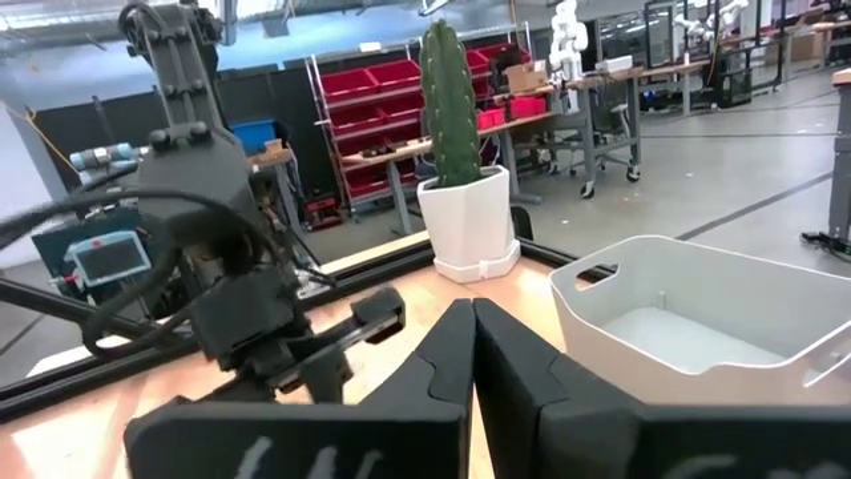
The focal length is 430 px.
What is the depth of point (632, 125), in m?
3.664
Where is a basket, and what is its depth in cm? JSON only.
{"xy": [713, 326], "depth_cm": 38.8}
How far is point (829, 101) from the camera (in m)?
4.906
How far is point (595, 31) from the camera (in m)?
4.686
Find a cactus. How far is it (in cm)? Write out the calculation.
Location: (447, 79)
Endpoints: (425, 106), (473, 100)
Size in the image = sqrt((473 - 425)**2 + (106 - 100)**2) = 48 px
Actual size ~ 6.3 cm
Depth = focal length * actual size / size in the image = 430 * 6.3 / 48 = 56.4 cm
